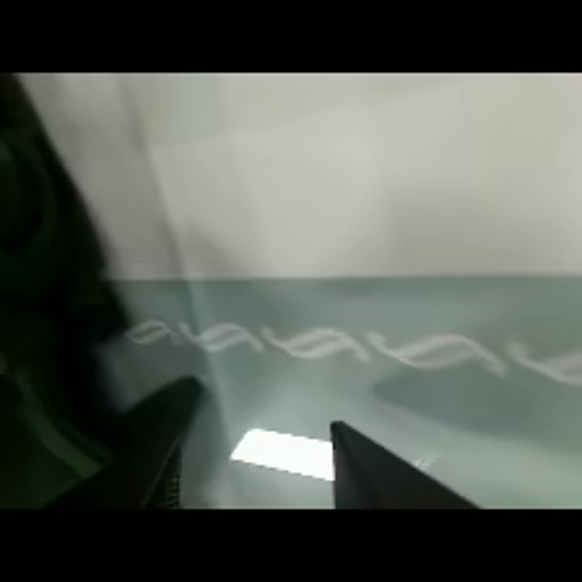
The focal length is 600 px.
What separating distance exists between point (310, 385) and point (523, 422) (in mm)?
65

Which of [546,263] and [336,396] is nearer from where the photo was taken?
[546,263]

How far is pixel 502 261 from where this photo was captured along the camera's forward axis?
0.464 feet

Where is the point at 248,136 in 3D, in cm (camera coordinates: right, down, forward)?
(-0.1, -5.4, 17.1)

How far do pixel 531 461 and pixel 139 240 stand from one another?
144mm

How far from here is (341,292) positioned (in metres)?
0.172

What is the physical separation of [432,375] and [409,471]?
2.9 cm

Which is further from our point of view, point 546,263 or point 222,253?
point 222,253

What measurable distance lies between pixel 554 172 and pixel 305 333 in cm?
8.3

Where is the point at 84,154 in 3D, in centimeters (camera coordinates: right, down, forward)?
(-6.1, -6.1, 21.5)

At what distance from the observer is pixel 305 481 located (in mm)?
211

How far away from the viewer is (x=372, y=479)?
15.0 centimetres

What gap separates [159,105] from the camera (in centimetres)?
18.6

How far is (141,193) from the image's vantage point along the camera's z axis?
0.205 metres

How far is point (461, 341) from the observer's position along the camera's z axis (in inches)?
6.13

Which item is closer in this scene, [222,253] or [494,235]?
[494,235]

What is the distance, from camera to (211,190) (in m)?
0.186

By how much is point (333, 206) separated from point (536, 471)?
0.088 meters

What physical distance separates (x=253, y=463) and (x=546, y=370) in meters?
0.114

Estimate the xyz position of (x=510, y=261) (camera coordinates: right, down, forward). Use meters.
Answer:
(0.061, -0.015, 0.140)

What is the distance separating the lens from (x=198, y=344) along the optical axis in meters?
0.217
